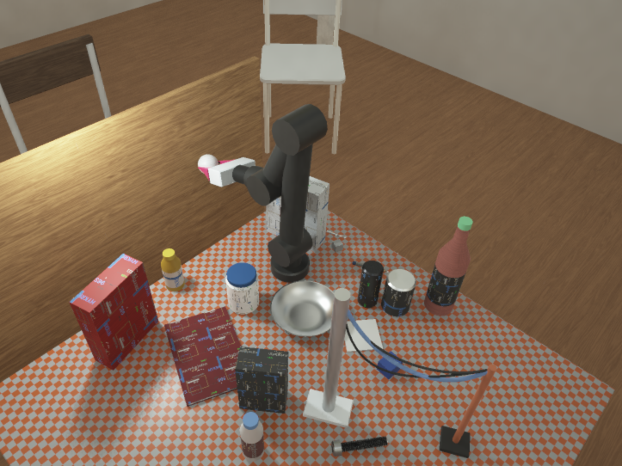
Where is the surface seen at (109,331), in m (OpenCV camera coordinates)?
(-0.443, 0.216, 1.150)

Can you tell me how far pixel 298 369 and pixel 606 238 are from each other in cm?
200.1

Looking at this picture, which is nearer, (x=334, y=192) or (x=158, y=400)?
(x=158, y=400)

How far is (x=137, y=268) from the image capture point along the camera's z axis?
116.0cm

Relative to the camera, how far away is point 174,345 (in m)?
1.263

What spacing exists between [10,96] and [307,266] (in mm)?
1366

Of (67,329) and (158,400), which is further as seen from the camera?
(67,329)

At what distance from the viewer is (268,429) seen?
1.131 metres

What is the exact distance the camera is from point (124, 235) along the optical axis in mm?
1487

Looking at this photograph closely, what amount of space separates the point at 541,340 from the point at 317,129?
4.942 feet

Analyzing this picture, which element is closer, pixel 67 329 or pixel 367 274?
pixel 367 274

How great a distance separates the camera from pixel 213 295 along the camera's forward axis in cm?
139.1

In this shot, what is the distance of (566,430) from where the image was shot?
1158 mm

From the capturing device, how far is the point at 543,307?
2.250 meters

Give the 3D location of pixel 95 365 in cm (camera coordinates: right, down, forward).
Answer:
(-50.6, 31.1, 122.5)

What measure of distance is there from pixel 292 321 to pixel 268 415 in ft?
0.838

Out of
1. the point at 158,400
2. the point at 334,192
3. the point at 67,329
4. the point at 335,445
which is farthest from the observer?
the point at 334,192

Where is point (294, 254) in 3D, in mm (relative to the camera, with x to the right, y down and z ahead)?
(-43, 55, 1365)

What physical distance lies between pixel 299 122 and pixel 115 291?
1.745ft

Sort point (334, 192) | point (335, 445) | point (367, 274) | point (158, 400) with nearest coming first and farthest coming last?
point (335, 445), point (158, 400), point (367, 274), point (334, 192)

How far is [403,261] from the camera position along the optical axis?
1.505 meters

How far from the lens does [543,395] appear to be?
1216mm

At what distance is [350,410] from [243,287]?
0.380m
